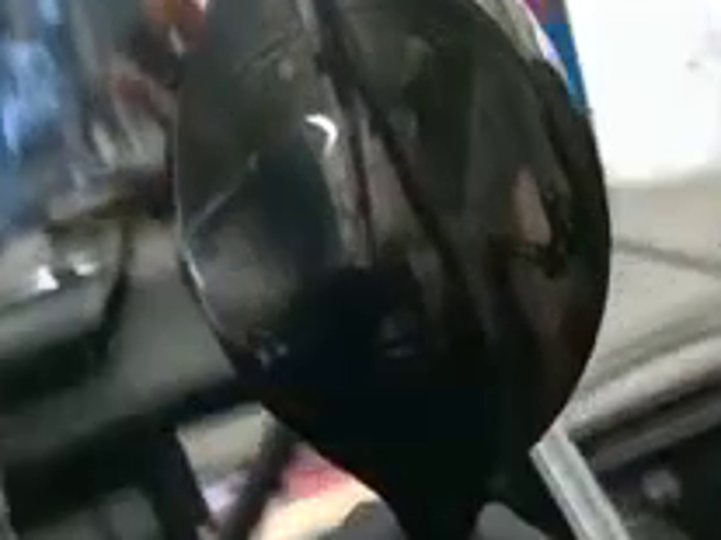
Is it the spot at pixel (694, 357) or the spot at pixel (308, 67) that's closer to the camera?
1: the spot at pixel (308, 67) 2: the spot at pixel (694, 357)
1

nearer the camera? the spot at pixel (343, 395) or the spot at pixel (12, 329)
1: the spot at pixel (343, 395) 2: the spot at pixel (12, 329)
1

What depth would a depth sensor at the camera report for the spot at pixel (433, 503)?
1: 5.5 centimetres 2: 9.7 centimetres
2

